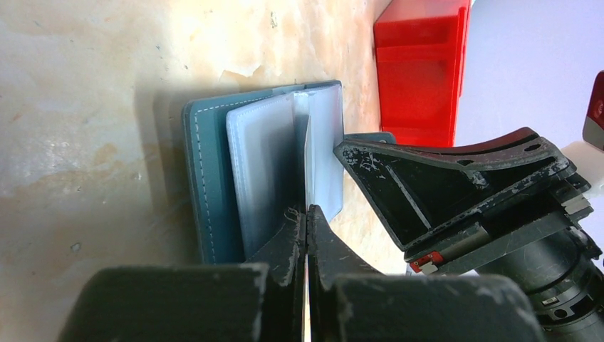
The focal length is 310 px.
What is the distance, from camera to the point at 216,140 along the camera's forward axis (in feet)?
0.34

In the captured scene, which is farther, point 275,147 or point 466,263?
point 466,263

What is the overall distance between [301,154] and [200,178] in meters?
0.07

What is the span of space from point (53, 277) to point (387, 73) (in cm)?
30.6

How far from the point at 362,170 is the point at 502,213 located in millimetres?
83

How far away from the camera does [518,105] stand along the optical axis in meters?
0.68

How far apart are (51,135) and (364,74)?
0.25m

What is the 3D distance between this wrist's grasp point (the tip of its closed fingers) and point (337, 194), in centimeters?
8.1

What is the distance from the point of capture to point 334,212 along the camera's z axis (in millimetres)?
228

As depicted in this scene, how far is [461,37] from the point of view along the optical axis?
26.1cm

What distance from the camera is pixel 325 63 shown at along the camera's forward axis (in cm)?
20.8

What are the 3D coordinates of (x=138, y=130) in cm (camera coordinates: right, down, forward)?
(-5.2, -1.3, 9.4)

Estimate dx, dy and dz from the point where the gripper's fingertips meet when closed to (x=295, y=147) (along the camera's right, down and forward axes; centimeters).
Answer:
(-0.6, -3.1, 0.7)

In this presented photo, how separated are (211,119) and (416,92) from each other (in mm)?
262

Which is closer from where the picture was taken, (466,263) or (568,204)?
(568,204)

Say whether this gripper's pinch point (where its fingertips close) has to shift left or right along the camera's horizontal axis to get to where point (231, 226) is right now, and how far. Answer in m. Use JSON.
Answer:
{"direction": "left", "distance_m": 0.029}

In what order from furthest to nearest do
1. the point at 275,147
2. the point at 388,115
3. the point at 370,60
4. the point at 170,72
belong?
the point at 388,115 > the point at 370,60 > the point at 275,147 > the point at 170,72

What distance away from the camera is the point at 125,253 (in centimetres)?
9.5

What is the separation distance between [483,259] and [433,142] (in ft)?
0.62

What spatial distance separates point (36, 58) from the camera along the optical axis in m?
0.07

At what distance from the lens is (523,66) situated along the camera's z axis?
675mm

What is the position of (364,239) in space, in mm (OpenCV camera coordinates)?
(65, 77, 347)

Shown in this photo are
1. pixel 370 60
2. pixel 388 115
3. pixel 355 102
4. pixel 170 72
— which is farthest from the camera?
pixel 388 115

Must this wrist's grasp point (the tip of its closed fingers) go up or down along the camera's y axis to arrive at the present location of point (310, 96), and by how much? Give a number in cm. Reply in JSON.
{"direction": "up", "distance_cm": 5.9}

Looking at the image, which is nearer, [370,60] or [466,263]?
[466,263]

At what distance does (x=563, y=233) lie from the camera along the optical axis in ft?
0.57

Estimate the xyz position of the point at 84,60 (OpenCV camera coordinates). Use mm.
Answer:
(-58, -29, 79)
